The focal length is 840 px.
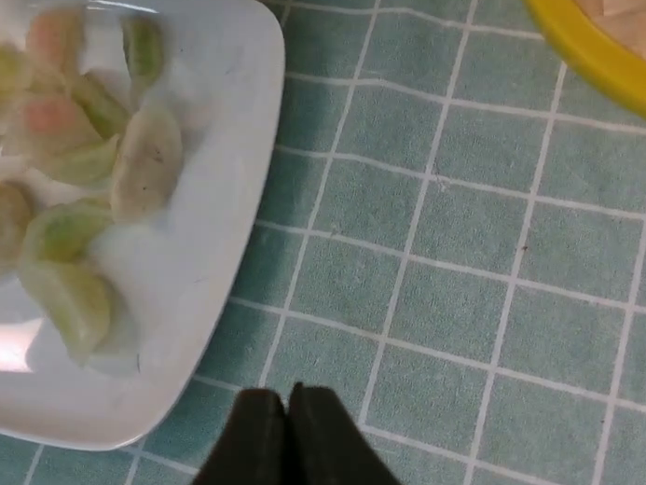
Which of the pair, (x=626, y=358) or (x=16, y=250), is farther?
(x=16, y=250)

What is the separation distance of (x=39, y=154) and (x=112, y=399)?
127 millimetres

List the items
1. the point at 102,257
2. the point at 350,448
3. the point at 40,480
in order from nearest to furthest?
the point at 350,448 → the point at 40,480 → the point at 102,257

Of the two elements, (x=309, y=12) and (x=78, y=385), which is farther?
(x=309, y=12)

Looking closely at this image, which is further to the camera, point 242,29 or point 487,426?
point 242,29

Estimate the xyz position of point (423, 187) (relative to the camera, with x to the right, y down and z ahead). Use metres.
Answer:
(0.047, -0.026, 0.401)

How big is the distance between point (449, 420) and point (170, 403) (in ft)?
0.396

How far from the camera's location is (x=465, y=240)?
390mm

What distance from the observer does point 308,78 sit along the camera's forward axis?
43.1 centimetres

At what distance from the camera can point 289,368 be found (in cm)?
38.5

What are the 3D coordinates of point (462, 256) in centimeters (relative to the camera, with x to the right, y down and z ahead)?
(6.3, 0.6, 38.7)

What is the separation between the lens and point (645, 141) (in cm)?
38.8

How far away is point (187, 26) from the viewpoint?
0.441 meters

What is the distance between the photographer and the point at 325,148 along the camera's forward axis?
1.362 feet

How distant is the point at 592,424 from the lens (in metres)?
0.357

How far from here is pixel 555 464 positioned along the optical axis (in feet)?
1.164

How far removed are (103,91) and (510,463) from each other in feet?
0.892

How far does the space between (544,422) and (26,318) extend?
9.78 inches

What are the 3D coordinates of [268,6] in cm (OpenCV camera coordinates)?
(-2.9, -12.6, 44.8)

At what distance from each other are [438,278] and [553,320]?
51mm

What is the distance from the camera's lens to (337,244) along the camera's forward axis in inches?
15.68

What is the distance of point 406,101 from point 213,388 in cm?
16.6

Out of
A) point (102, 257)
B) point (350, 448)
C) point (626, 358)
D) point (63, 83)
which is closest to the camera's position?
point (350, 448)
